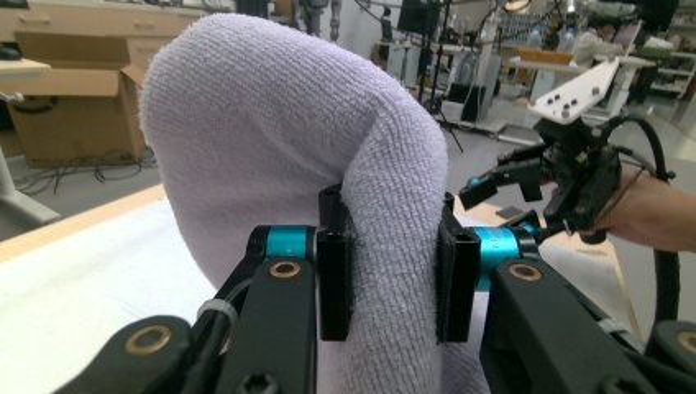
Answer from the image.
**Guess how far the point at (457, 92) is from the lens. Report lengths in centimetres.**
Looks like 329.9cm.

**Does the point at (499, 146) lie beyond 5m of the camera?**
No

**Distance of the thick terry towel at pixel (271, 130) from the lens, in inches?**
3.6in.

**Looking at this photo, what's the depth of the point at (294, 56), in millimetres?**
About 88mm.

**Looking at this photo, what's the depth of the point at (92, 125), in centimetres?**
The depth is 193.8cm.

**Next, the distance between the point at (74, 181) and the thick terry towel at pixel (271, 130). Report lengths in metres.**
Close to 2.211m.

